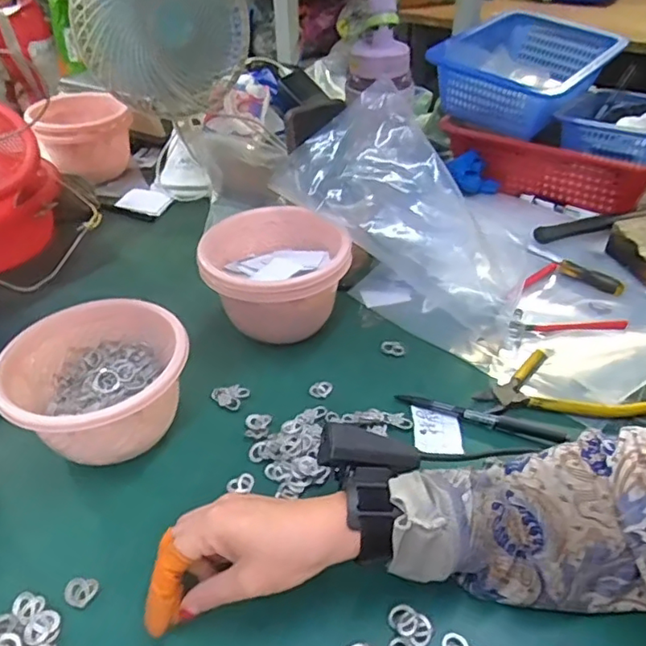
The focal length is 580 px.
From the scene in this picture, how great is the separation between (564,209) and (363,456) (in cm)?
56.2

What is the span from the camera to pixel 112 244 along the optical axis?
788mm

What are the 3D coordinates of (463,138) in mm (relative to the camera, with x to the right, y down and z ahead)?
(205, -268, 842)

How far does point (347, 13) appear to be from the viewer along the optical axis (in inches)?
94.00

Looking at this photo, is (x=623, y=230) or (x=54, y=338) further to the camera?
(x=623, y=230)

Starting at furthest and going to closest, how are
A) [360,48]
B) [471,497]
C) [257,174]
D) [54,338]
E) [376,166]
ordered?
[257,174]
[360,48]
[376,166]
[54,338]
[471,497]

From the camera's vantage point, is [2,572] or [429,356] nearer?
[2,572]

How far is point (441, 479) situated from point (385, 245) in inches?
10.07

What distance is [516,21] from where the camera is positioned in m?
0.927

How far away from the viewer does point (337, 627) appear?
0.376 m

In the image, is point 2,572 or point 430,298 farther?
point 430,298

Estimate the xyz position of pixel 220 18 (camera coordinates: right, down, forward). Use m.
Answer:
(-0.136, -0.405, 0.775)

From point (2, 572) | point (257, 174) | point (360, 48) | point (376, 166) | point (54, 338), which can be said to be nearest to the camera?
point (2, 572)

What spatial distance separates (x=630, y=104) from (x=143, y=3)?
69.2cm

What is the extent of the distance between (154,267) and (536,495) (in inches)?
21.14

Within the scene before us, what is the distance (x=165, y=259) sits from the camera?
29.53 inches

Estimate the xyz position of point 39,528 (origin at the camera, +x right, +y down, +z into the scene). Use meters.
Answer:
(-0.216, 0.157, 0.440)

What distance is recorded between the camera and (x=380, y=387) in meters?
0.553

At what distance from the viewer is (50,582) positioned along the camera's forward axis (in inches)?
15.99

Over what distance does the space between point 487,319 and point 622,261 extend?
232 mm

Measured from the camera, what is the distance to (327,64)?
3.293 feet

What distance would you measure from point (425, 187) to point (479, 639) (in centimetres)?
40.8

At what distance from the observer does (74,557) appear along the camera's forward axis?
420mm
